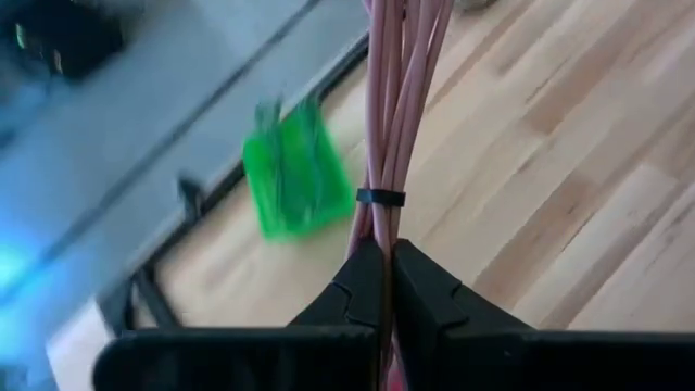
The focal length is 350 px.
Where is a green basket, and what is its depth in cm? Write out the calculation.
Position in the image: (302, 193)
Opposite edges: (249, 182), (338, 158)
Size in pixels = √((338 - 249)² + (182 - 158)²) = 92 px
True size ≈ 11.6 cm
Depth = focal length × true size / size in pixels = 350 × 11.6 / 92 = 44.1 cm
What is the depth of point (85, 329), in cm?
48.2
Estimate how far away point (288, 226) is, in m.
0.413
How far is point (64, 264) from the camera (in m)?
1.762
